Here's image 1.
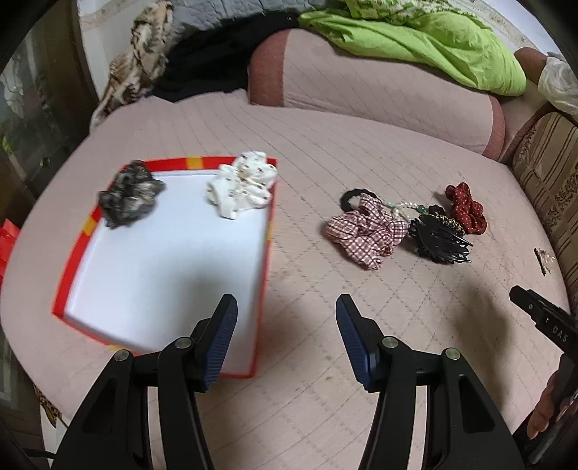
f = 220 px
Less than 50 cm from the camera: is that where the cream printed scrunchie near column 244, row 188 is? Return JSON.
{"result": true}
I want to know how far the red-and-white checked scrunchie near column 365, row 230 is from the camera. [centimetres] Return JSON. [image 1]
{"result_cm": 23.2}
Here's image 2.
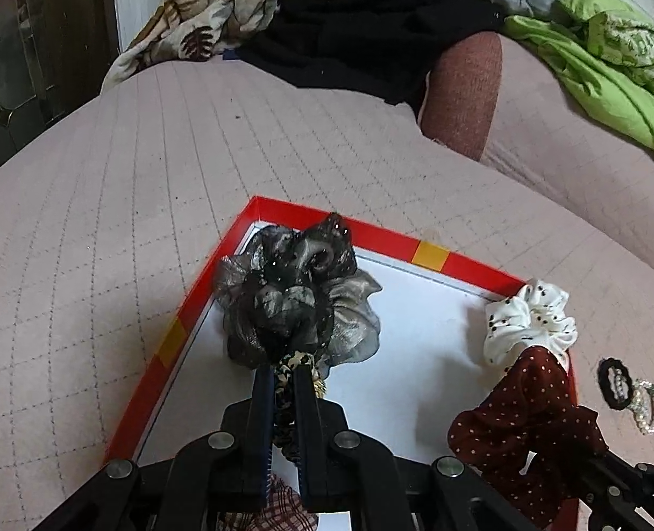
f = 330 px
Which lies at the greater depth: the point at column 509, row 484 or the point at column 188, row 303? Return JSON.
{"result": "point at column 188, row 303"}
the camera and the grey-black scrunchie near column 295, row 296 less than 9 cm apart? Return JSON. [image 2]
{"result": false}
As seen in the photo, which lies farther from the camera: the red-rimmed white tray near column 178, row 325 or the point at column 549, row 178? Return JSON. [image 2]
{"result": "point at column 549, row 178"}
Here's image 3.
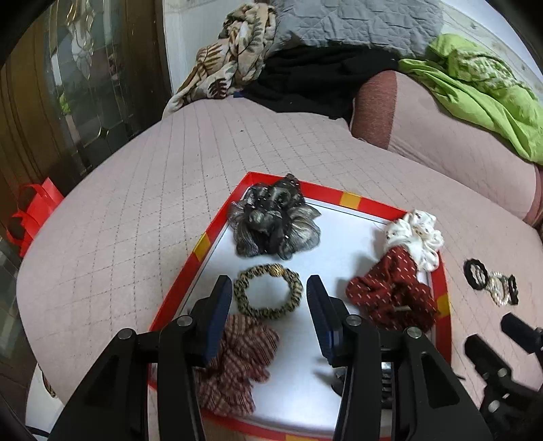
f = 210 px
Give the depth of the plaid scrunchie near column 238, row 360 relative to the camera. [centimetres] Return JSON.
{"result_cm": 12.3}
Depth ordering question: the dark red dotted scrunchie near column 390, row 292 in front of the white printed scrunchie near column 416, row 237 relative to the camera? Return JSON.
{"result": true}
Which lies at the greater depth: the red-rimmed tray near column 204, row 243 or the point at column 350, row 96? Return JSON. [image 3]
{"result": "point at column 350, row 96"}
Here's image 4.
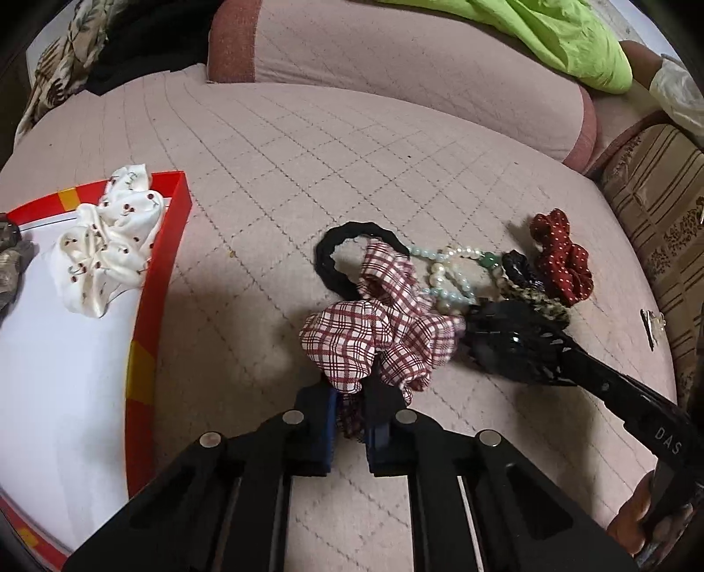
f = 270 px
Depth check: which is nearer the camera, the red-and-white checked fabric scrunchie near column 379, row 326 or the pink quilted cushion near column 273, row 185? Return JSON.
{"result": "red-and-white checked fabric scrunchie"}
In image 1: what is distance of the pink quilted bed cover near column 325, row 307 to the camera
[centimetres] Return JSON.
{"result_cm": 21.0}
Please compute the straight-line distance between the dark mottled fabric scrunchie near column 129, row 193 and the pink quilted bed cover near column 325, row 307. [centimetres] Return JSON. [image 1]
{"result_cm": 27.4}
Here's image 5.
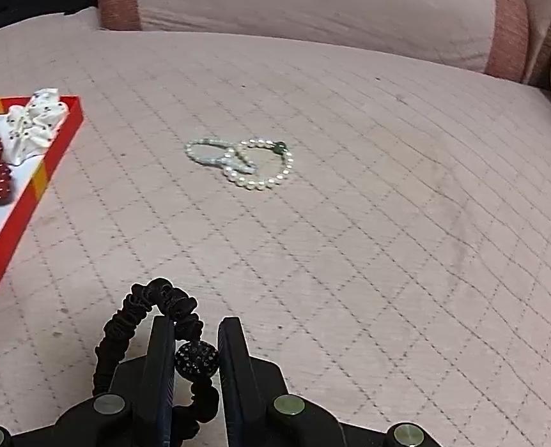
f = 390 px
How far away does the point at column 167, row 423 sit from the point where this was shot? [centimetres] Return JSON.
{"result_cm": 7.5}
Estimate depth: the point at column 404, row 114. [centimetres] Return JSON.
{"result_cm": 45.6}
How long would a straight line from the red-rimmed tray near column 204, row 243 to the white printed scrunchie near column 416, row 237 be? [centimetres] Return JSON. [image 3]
{"result_cm": 21.7}
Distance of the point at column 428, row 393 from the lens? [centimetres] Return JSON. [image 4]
{"result_cm": 13.8}
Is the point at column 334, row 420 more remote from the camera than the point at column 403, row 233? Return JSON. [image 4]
{"result": false}
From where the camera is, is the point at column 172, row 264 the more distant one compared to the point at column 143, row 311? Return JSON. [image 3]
{"result": true}
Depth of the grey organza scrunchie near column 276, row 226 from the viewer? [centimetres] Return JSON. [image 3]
{"result_cm": 18.6}
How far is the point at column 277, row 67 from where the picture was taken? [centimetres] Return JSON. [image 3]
{"result_cm": 48.5}
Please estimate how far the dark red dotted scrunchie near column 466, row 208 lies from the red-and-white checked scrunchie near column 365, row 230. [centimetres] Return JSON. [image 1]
{"result_cm": 21.3}
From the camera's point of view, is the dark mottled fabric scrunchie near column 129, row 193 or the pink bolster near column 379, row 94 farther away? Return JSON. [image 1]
{"result": "pink bolster"}
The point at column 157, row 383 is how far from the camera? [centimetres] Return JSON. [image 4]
{"result_cm": 10.9}
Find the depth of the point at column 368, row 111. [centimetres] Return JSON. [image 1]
{"result_cm": 46.5}
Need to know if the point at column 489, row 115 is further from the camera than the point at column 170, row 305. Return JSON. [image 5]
{"result": true}
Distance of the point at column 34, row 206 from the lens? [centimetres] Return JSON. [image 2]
{"result_cm": 23.9}
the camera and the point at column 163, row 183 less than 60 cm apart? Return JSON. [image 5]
{"result": true}
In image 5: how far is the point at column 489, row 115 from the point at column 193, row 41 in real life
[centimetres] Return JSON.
{"result_cm": 45.5}
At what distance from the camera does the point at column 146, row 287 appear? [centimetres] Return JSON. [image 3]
{"result_cm": 18.7}
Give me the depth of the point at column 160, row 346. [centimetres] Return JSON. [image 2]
{"result_cm": 14.6}
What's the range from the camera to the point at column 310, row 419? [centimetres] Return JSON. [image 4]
{"result_cm": 8.0}
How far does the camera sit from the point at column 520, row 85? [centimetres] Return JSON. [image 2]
{"result_cm": 39.4}
